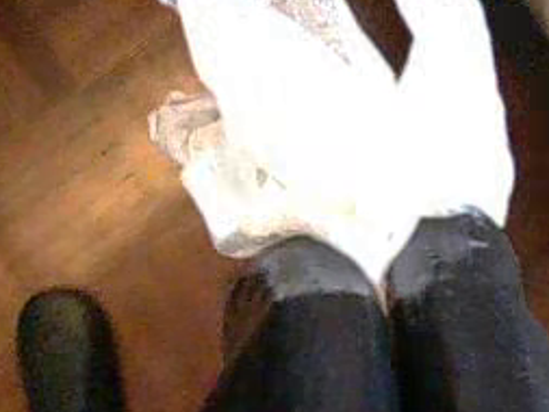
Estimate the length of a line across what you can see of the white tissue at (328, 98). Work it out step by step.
Actual size: about 4.5 cm
Opposite edges: (155, 113), (495, 84)
Size in the image = sqrt((495 - 155)^2 + (113 - 84)^2) = 341 px
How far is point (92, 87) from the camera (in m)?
0.643
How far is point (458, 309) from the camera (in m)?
0.069
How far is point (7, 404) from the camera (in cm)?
67.5
